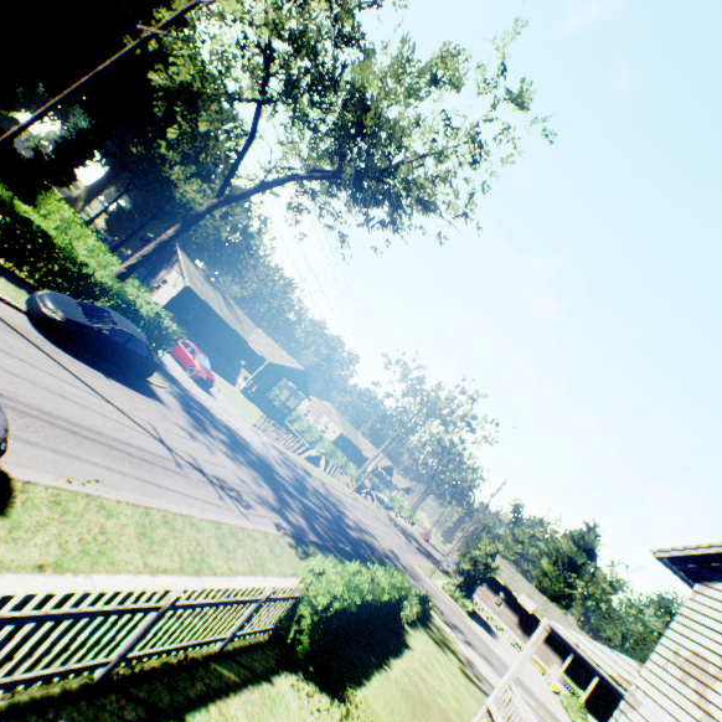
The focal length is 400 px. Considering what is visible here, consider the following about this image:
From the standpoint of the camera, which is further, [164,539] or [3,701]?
[164,539]

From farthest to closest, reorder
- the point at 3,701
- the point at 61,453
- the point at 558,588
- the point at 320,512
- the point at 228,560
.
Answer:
the point at 558,588 → the point at 320,512 → the point at 228,560 → the point at 61,453 → the point at 3,701

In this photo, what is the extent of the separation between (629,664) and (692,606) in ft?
7.34

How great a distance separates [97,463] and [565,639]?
16.3 meters

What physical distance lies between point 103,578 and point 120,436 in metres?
5.79

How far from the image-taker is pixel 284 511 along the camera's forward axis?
17874mm

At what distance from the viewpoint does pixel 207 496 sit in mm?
12524

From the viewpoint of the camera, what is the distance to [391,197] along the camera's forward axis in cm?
2201

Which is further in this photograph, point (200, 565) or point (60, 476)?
point (200, 565)

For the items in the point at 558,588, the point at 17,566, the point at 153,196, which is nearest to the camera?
the point at 17,566

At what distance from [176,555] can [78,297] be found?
14054 millimetres

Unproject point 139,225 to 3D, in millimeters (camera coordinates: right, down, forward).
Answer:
(-40970, -25249, 74829)

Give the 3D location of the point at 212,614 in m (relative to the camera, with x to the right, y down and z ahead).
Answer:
(-2.32, 3.99, 6.37)

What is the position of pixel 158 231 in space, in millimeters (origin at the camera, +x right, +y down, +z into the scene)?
(-39841, -25589, 79353)

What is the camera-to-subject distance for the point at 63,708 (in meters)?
4.48

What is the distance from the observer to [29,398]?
30.2 ft

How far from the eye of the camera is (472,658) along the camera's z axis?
74.8 feet

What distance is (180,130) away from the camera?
2020 centimetres

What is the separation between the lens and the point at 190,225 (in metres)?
20.7

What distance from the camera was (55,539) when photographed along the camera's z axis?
623 cm

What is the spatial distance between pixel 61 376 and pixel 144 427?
110 inches

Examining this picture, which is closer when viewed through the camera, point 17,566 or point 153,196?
point 17,566

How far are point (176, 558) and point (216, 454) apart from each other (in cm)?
896
